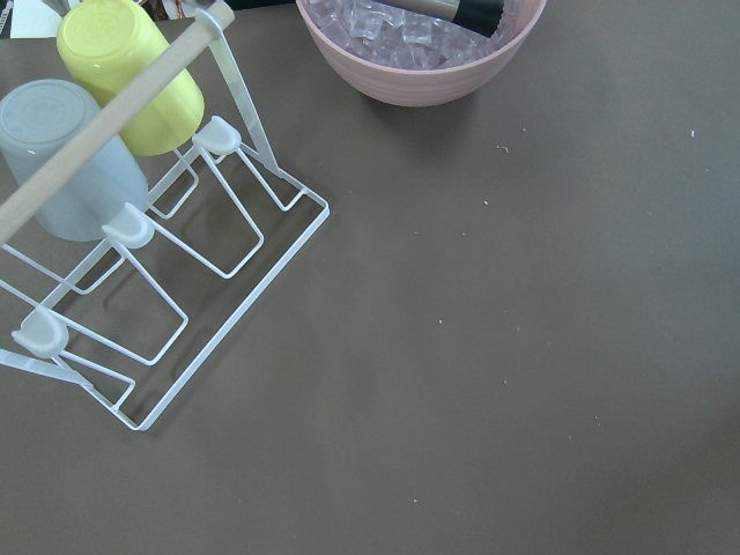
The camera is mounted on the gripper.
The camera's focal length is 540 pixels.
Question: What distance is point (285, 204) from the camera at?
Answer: 45.5cm.

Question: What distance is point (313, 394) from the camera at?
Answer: 40.5cm.

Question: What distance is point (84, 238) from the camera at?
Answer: 35.6cm.

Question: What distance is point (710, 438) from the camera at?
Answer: 38.8cm.

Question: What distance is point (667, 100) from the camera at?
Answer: 47.8cm.

